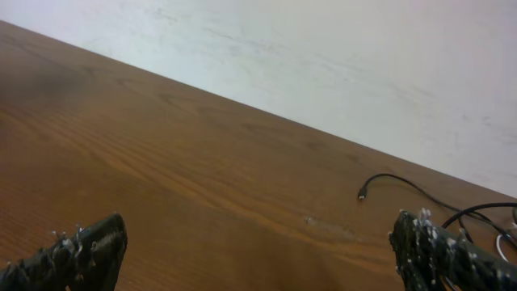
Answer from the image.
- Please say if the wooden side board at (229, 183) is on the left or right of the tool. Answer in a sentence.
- To line up with the wooden side board at (229, 183), the gripper must shift left.
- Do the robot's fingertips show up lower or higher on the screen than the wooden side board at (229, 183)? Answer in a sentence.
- The robot's fingertips are lower in the frame.
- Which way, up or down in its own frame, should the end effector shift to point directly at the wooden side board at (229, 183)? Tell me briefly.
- Shift down.
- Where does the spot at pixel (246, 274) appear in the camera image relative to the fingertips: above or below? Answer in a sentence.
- The spot at pixel (246, 274) appears below the fingertips in the camera image.
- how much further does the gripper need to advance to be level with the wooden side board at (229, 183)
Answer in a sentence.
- In the gripper's forward direction, the gap from the tips to the wooden side board at (229, 183) measures 25.3 centimetres.
